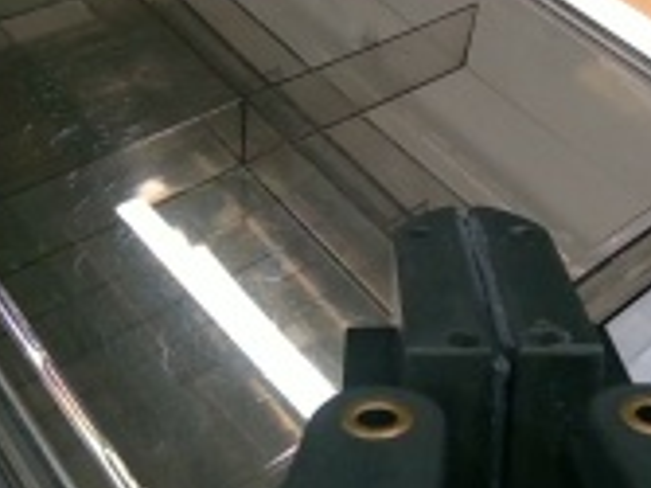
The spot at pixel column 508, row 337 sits 8.0cm from the camera.
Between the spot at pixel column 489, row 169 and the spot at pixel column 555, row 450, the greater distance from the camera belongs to the spot at pixel column 489, row 169.
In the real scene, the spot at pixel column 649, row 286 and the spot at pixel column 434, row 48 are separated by 9.7cm, point to point.
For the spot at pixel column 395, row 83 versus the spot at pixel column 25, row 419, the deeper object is the spot at pixel column 395, row 83.
